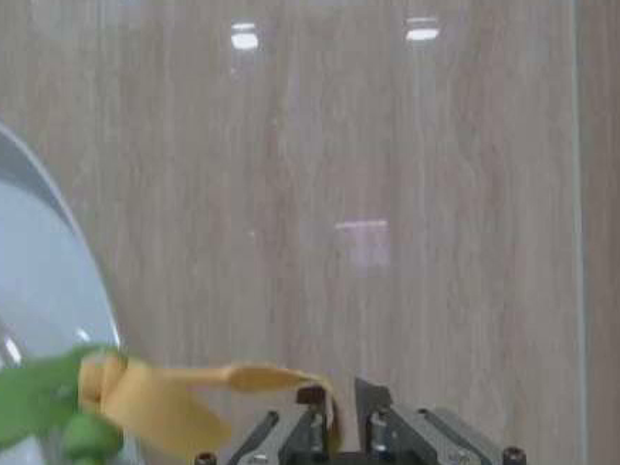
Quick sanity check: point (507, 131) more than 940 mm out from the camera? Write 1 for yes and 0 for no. 0
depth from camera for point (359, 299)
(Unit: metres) 0.484 m
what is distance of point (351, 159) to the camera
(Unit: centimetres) 48.8 cm
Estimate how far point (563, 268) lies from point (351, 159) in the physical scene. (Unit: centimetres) 23.8 cm
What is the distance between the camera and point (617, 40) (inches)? 15.9 in
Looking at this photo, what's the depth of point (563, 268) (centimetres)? 47.1 cm
